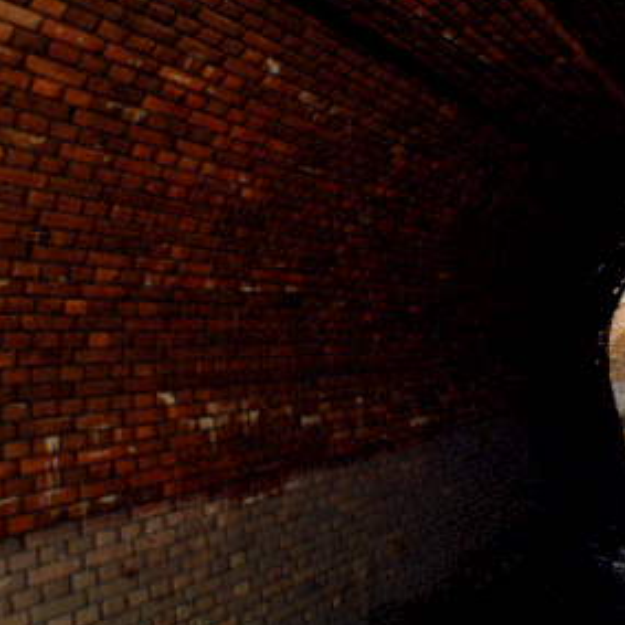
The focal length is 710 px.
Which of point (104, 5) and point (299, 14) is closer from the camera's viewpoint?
point (104, 5)

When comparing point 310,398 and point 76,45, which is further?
point 310,398

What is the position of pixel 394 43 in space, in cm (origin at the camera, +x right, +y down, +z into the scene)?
(50, -160, 415)

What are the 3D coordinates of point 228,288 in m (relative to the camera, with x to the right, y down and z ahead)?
(-0.54, -0.17, 5.00)

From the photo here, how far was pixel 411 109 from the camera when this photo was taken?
510cm

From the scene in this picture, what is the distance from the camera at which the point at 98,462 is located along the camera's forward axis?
4.25m

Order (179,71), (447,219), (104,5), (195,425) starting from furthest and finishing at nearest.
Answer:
(447,219) → (195,425) → (179,71) → (104,5)

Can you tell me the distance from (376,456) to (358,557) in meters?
0.89

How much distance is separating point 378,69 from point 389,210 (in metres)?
1.60

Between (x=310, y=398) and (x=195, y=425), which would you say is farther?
(x=310, y=398)

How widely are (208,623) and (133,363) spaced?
5.55 ft

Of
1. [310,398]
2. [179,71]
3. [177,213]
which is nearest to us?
[179,71]

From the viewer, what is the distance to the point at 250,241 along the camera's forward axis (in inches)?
197

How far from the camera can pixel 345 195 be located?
547 centimetres

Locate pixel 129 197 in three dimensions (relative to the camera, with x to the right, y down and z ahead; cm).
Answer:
(-100, -65, 420)

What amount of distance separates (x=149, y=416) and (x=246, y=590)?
1.38m

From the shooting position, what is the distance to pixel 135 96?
385 centimetres

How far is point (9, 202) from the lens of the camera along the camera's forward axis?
374 centimetres

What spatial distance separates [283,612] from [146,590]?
1.17 meters

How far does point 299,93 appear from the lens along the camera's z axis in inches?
175

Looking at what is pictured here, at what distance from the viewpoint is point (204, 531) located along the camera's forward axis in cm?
471

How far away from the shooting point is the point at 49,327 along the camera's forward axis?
13.4 feet

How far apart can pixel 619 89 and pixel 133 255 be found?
3975 mm
